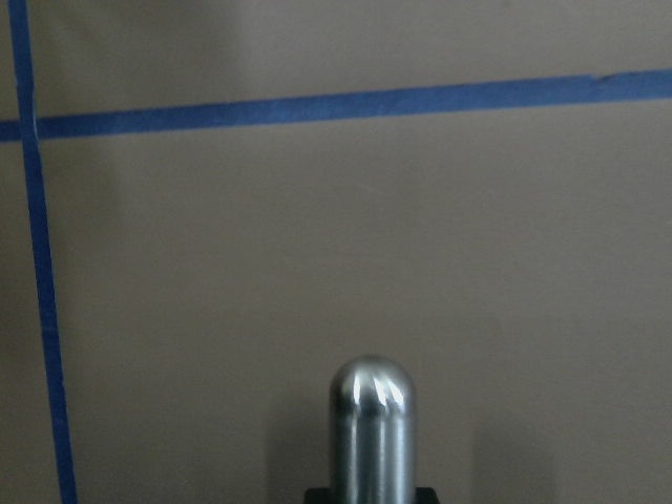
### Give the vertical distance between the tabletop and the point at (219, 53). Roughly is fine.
0 cm.

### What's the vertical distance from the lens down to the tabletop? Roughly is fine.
19 cm.

